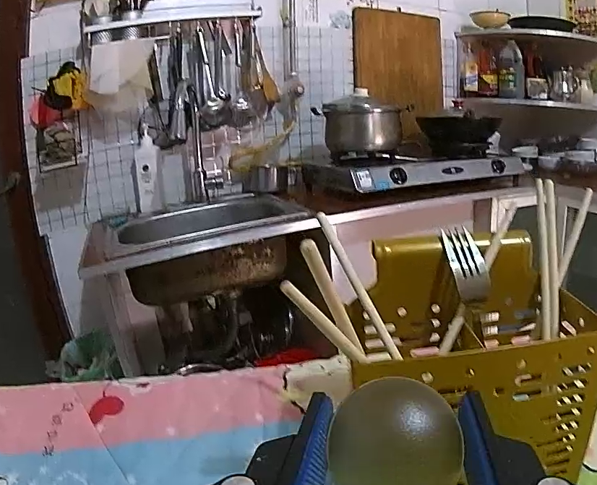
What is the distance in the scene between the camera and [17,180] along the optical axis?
127.3 centimetres

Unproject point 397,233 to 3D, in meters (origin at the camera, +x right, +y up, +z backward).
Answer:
(0.277, 0.026, -1.243)

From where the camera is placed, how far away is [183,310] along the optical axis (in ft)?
5.00

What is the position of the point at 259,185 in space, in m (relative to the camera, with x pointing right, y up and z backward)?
(-0.137, 0.194, -1.514)

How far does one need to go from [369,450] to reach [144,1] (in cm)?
154.6

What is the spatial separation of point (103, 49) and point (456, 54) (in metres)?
1.46

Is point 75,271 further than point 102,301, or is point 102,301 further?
point 75,271

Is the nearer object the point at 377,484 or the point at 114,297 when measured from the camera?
the point at 377,484

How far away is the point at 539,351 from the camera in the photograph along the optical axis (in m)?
0.20

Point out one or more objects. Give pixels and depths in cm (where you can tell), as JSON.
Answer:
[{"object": "metal fork", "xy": [467, 264], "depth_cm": 25.8}, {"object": "steel sink", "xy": [203, 231]}, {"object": "gold perforated utensil caddy", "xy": [511, 407], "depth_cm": 21.0}, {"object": "pot", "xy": [366, 124], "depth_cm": 129.4}, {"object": "olive-green spoon", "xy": [399, 450], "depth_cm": 9.9}]

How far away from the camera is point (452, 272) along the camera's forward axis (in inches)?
10.14

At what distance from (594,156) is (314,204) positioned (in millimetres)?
1237

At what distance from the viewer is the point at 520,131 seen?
1.99m

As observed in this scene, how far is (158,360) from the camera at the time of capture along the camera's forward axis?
156.2cm

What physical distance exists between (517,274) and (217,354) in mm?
1232

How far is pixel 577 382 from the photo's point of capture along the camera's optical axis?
207 millimetres

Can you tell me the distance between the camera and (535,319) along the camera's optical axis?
0.896 feet

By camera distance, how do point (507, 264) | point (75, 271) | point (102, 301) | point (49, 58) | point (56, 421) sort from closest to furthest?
point (507, 264) < point (56, 421) < point (102, 301) < point (49, 58) < point (75, 271)
